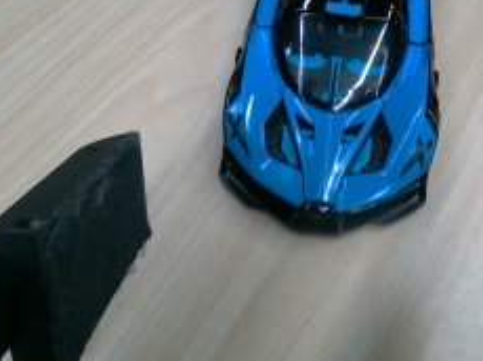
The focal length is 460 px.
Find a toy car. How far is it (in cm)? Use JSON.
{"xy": [330, 120], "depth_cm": 14.1}
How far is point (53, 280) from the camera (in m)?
0.064
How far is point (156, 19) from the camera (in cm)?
19.2
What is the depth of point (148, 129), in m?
0.165
